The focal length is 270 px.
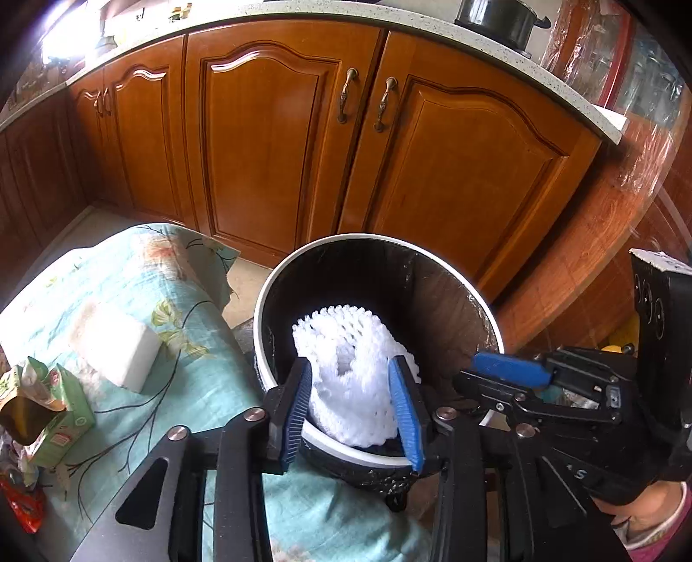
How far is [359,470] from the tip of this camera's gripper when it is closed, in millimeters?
76

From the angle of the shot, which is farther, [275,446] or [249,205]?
[249,205]

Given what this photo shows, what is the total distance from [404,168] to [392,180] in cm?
3.8

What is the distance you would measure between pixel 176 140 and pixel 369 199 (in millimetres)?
558

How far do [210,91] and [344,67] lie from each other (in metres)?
0.32

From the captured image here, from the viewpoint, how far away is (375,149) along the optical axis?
0.47m

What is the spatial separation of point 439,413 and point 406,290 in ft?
0.72

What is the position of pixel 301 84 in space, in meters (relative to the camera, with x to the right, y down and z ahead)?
(-0.094, -0.403, 0.386)

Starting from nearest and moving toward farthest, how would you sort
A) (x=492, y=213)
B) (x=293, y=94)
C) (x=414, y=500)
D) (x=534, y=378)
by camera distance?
(x=534, y=378)
(x=414, y=500)
(x=293, y=94)
(x=492, y=213)

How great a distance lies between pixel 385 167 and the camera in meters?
0.49

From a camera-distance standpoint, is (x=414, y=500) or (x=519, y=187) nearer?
(x=414, y=500)

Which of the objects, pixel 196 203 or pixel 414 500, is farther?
pixel 196 203

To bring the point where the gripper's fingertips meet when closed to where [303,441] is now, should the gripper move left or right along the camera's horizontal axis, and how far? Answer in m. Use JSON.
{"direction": "left", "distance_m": 0.030}

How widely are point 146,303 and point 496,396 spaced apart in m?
0.27

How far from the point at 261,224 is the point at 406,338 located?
538 millimetres

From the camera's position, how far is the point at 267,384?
0.14 m

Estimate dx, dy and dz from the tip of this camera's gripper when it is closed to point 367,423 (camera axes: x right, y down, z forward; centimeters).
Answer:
(1.1, 4.3, 2.0)

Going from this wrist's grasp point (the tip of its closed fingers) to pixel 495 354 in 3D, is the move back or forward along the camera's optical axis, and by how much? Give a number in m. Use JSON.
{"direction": "forward", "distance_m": 0.035}

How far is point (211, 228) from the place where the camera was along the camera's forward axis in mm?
733

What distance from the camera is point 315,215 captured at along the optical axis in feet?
2.01

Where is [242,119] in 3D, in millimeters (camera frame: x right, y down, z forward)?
(-239, -389, 461)

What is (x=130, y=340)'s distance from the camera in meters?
0.13

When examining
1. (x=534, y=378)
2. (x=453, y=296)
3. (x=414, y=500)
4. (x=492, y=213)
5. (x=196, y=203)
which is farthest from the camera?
(x=196, y=203)

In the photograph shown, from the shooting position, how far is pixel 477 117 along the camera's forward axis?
36.0cm

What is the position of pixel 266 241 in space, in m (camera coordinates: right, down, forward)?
(-0.240, -0.156, 0.723)

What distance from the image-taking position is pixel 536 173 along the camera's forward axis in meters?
0.39

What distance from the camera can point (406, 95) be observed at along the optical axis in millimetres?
371
